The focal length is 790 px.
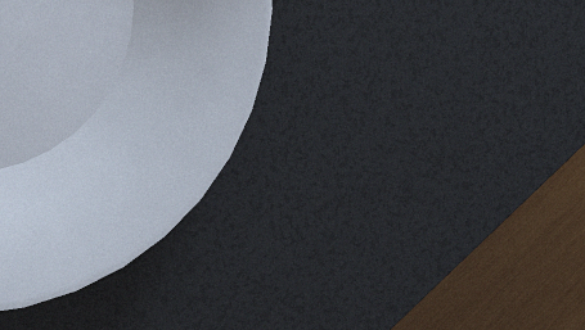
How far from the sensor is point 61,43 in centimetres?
26.9

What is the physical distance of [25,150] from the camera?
267 millimetres

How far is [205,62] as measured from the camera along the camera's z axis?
0.28 metres

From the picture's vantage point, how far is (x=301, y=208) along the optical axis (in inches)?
12.64

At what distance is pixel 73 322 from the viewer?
0.935ft

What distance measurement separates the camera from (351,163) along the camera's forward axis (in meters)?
0.33

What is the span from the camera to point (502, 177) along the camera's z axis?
1.189 feet

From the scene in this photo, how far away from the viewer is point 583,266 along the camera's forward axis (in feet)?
4.05

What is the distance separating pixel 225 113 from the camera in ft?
0.92
